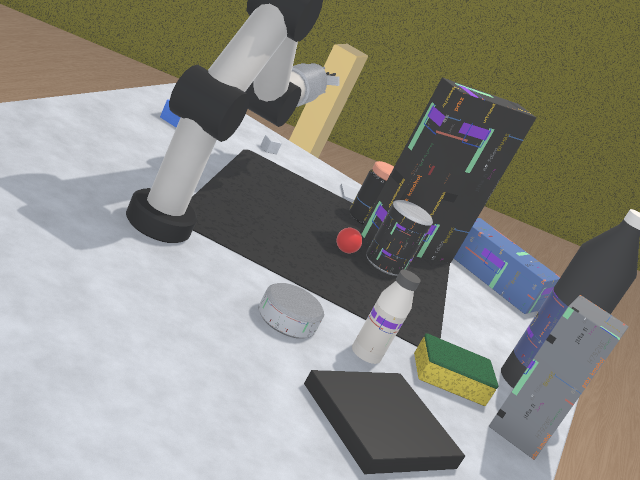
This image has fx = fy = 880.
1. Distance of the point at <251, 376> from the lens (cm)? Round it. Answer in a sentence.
The point at <251, 376> appears at a camera distance of 104 cm.
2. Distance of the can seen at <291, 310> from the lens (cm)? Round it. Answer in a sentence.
The can seen at <291, 310> appears at a camera distance of 115 cm.
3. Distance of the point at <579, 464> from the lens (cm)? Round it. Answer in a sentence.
The point at <579, 464> appears at a camera distance of 295 cm.
